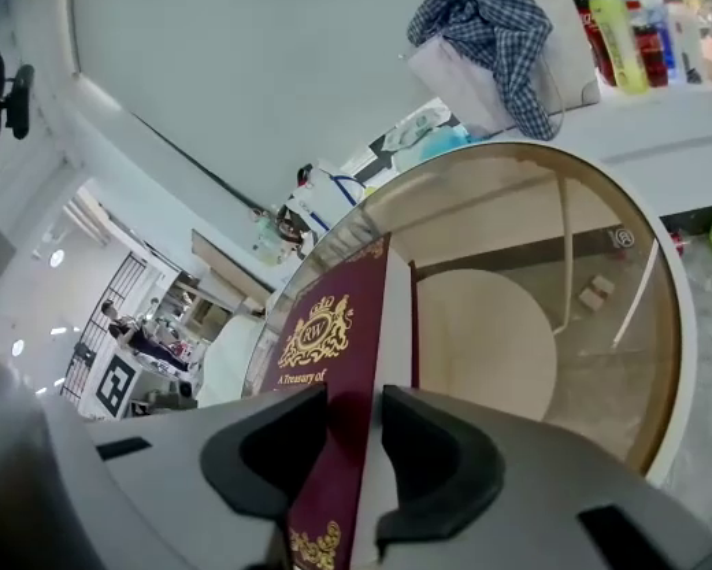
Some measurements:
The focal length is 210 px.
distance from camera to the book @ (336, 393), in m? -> 0.106 meters
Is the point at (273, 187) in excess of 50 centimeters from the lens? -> yes
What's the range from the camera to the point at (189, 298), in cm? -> 201.4 centimeters
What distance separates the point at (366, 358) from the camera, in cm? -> 10.8 centimeters
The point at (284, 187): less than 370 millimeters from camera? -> no
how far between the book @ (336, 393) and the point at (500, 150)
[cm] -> 36.3 centimeters
